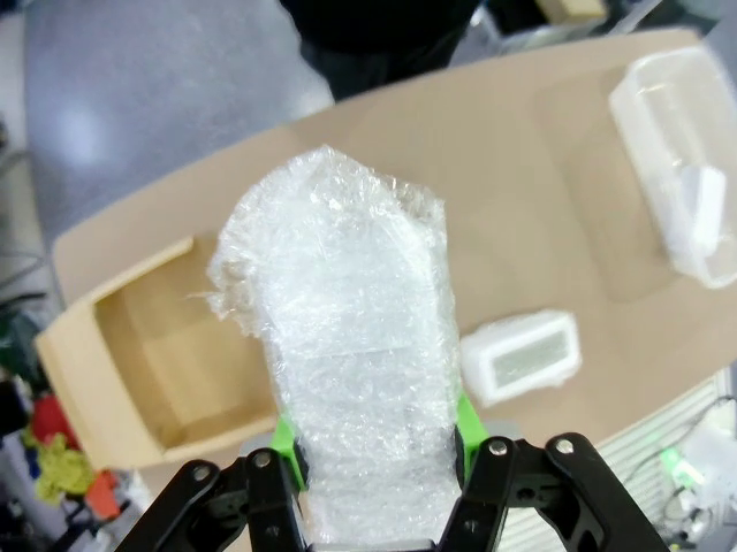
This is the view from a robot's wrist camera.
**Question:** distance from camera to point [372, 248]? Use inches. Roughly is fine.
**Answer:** It's about 4 in away.

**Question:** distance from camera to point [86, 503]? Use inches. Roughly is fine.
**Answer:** It's about 55 in away.

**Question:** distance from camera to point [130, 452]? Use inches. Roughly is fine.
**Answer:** It's about 19 in away.

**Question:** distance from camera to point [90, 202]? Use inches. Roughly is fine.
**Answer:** It's about 57 in away.

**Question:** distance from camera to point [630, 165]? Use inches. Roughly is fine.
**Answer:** It's about 21 in away.

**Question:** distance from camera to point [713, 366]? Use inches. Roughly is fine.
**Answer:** It's about 21 in away.

